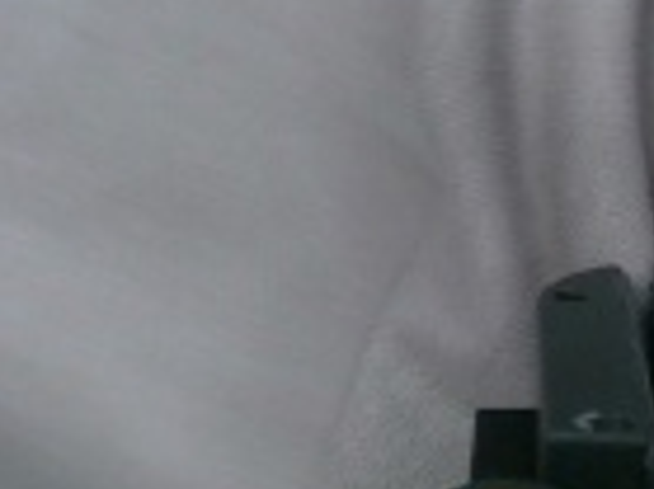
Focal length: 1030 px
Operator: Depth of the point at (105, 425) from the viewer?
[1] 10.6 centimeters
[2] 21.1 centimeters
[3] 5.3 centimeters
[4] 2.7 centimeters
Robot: [1] 10.6 centimeters
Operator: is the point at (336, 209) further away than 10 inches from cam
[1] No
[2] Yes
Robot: [1] No
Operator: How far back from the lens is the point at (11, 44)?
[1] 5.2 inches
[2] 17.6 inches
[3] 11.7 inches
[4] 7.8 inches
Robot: [1] 5.2 inches
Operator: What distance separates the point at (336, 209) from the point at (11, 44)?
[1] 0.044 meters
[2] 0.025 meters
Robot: [1] 0.044 meters
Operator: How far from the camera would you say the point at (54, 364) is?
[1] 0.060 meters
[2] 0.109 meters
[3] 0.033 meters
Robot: [2] 0.109 meters
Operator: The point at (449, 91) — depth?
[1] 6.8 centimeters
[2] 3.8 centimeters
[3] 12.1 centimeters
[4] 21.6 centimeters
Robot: [3] 12.1 centimeters
